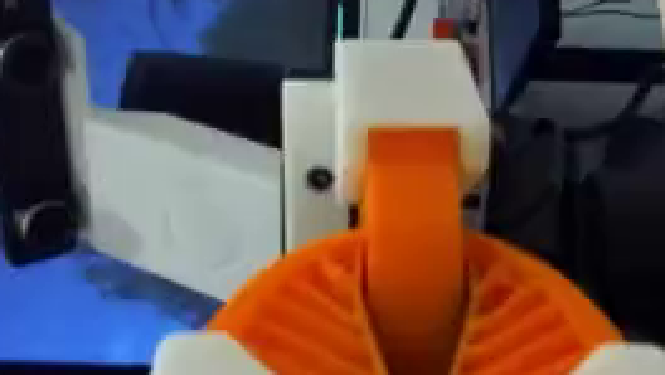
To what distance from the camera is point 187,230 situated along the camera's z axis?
1.061 ft

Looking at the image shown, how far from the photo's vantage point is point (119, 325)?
2.463m

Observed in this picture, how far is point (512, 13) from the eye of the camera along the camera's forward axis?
0.999 metres

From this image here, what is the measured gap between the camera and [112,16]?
2.676 m

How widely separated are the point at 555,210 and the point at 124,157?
161 mm

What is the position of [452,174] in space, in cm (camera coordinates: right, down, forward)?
(2.3, -0.2, 17.5)

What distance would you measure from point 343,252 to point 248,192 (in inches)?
5.01

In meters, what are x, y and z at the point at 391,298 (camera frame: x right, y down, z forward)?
(0.011, 0.021, 0.172)

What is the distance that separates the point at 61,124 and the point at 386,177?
195 mm

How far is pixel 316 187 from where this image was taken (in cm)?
28.0

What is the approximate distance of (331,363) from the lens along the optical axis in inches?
6.37

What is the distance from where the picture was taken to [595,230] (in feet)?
1.282

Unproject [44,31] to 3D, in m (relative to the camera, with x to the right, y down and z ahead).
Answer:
(-0.098, -0.054, 0.325)

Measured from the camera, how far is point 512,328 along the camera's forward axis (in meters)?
0.164

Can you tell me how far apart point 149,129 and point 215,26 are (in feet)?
7.795

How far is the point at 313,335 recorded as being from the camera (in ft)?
0.546

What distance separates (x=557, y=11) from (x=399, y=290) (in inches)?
29.12
